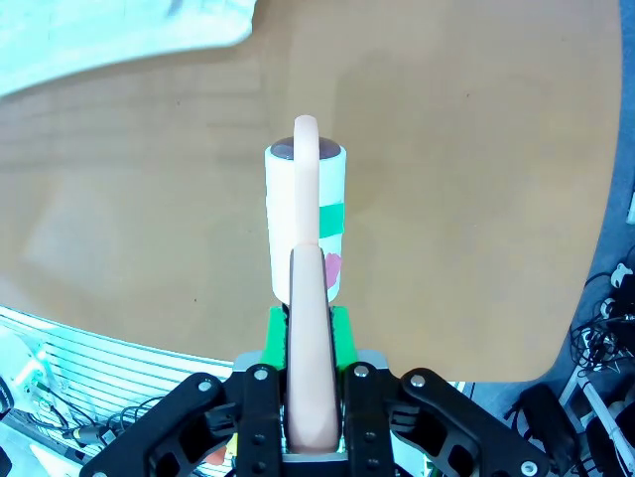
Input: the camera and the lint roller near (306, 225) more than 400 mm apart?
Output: No
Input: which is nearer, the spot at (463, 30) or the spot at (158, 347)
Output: The spot at (463, 30)
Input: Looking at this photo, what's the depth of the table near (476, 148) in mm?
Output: 314 mm
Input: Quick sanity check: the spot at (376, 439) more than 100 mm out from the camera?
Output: No
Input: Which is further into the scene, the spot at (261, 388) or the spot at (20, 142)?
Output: The spot at (20, 142)
